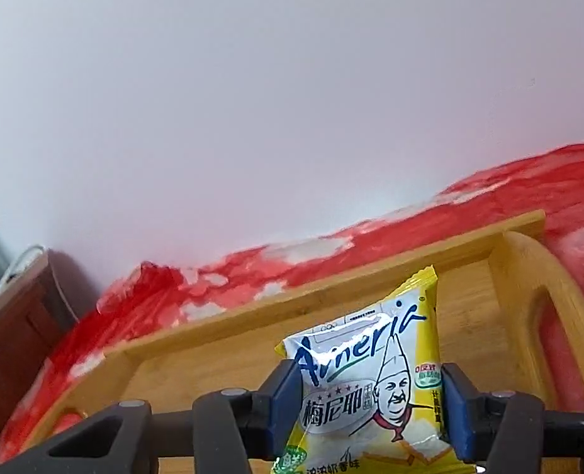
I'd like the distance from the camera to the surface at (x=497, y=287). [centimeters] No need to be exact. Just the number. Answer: 24
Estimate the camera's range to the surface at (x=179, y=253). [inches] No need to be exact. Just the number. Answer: 25
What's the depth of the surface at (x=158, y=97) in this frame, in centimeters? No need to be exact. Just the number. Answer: 52
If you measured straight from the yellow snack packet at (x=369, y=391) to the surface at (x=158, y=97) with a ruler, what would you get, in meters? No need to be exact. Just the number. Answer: 0.48
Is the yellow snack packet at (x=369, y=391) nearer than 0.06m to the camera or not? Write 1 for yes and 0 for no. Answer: 0
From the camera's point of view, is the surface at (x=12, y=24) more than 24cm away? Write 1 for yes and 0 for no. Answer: 1
